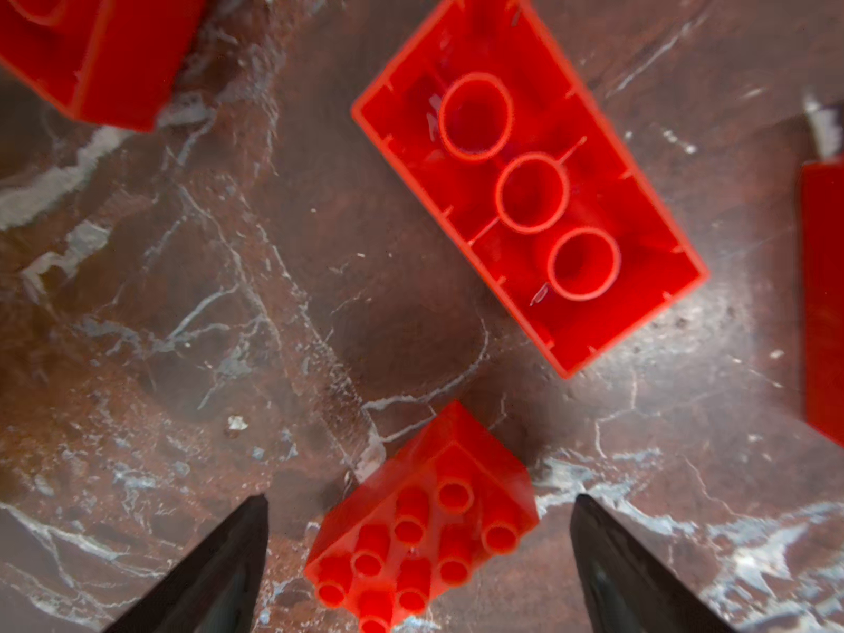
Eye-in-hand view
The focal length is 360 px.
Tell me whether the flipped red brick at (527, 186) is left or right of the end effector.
Right
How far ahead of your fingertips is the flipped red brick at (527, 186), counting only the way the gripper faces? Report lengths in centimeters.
1.1 cm
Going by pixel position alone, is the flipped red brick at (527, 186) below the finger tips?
No
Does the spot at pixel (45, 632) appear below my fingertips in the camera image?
Yes
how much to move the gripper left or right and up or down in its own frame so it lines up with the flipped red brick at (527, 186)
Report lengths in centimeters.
Right by 2.2 cm and up by 7.7 cm
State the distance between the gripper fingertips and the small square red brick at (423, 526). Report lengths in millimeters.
7 mm
